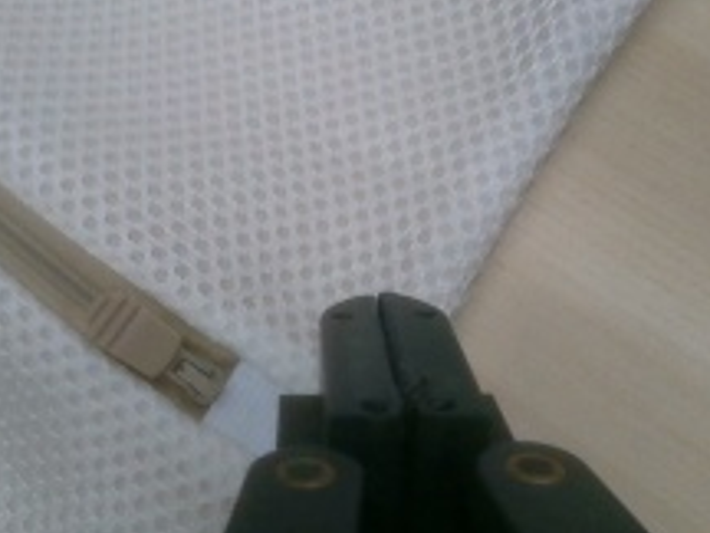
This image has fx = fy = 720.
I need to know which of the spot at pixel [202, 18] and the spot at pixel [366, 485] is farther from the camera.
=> Looking at the spot at pixel [202, 18] and the spot at pixel [366, 485], the one further back is the spot at pixel [202, 18].
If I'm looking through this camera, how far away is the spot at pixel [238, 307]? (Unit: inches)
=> The spot at pixel [238, 307] sits 5.3 inches from the camera.
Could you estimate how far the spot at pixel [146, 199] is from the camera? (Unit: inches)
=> Along the camera's viewing axis, the spot at pixel [146, 199] is 5.5 inches out.
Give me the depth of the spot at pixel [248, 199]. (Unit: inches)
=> Along the camera's viewing axis, the spot at pixel [248, 199] is 5.5 inches out.
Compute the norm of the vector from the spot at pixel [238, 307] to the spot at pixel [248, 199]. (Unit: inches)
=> distance from the spot at pixel [238, 307] to the spot at pixel [248, 199] is roughly 0.9 inches
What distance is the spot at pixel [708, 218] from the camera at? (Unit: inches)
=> The distance from the camera to the spot at pixel [708, 218] is 5.5 inches.
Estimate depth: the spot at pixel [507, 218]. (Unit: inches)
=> Relative to the camera, the spot at pixel [507, 218] sits at a depth of 5.4 inches.
